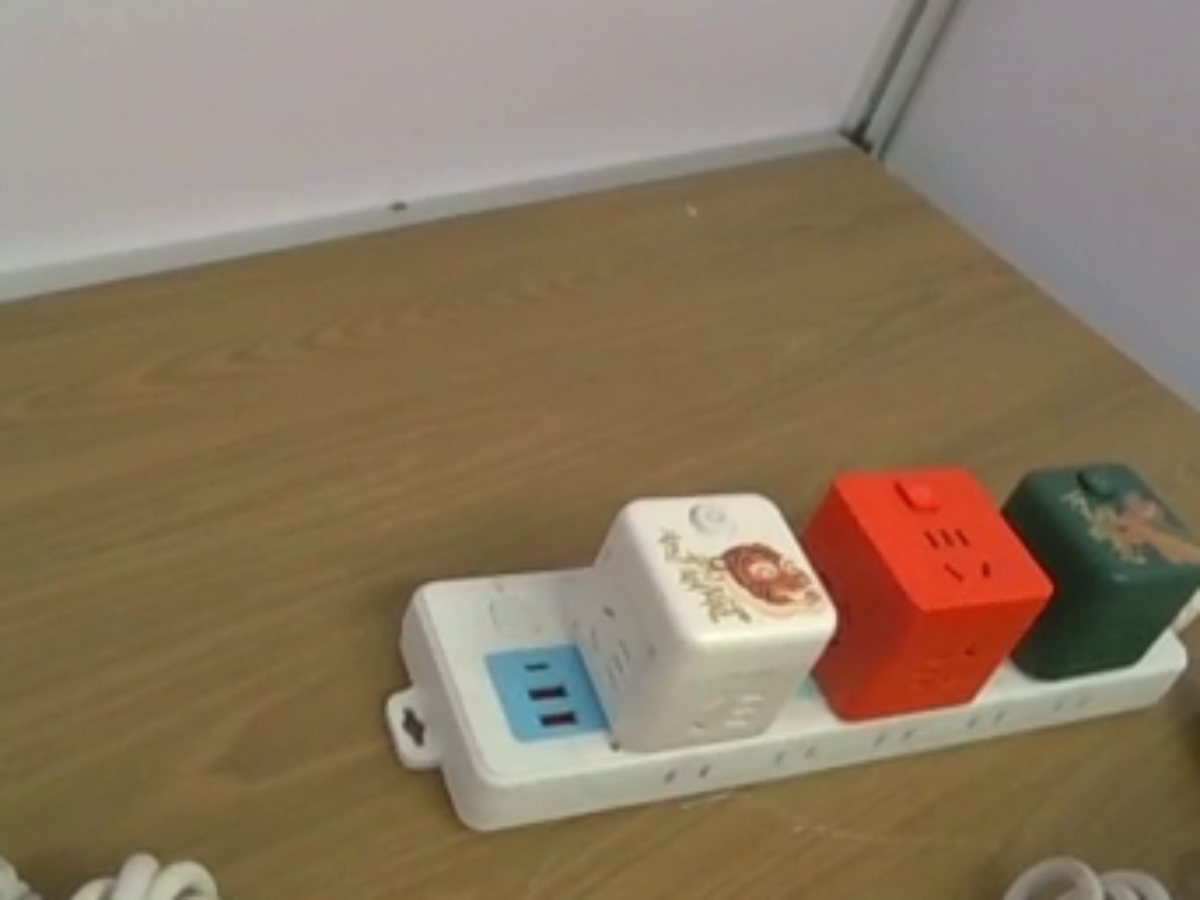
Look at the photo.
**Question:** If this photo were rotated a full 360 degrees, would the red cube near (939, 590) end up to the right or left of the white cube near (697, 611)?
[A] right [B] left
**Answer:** [A]

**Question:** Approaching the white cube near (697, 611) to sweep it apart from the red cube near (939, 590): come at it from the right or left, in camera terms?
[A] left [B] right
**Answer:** [B]

